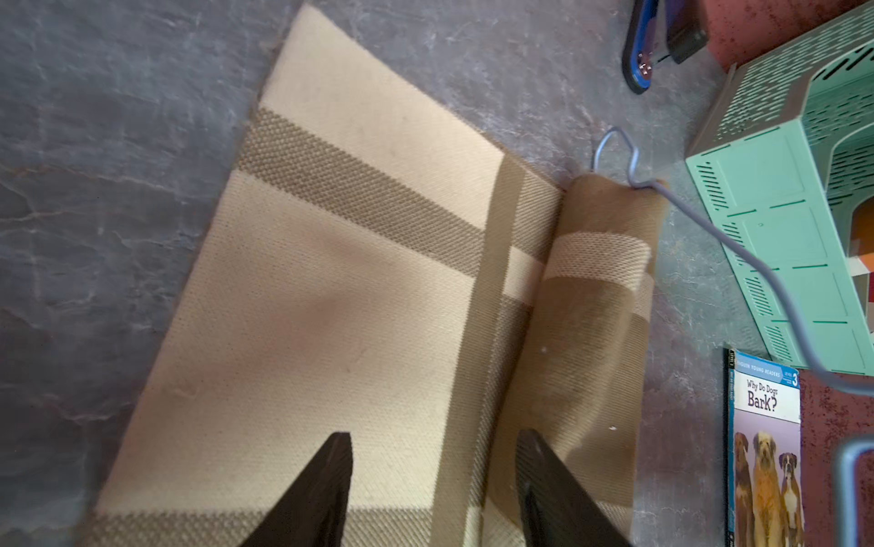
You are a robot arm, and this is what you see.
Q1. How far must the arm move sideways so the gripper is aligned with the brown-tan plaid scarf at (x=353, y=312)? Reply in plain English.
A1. The left/right displacement of the brown-tan plaid scarf at (x=353, y=312) relative to the tool tip is 0.039 meters left.

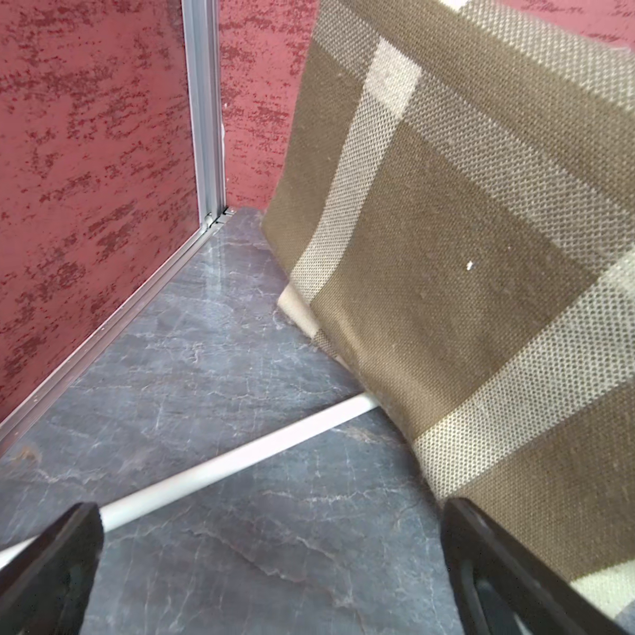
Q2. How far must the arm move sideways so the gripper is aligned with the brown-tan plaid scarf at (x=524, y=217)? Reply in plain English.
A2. The left/right displacement of the brown-tan plaid scarf at (x=524, y=217) relative to the tool tip is 0.106 meters right.

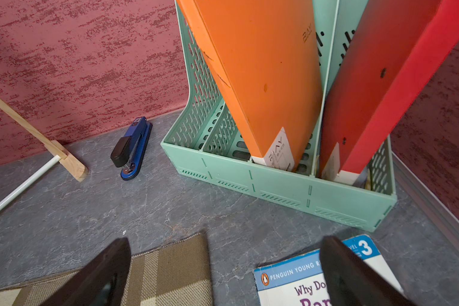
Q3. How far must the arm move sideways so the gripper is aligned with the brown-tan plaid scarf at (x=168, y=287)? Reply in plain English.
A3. The left/right displacement of the brown-tan plaid scarf at (x=168, y=287) relative to the tool tip is 0.076 meters left.

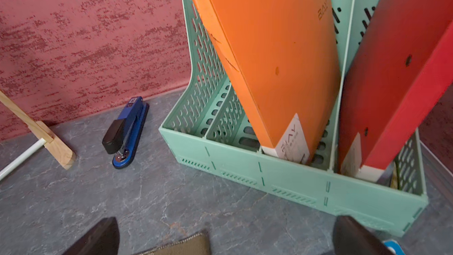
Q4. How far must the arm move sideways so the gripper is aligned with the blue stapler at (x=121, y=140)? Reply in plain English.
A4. The left/right displacement of the blue stapler at (x=121, y=140) relative to the tool tip is 0.192 meters left.

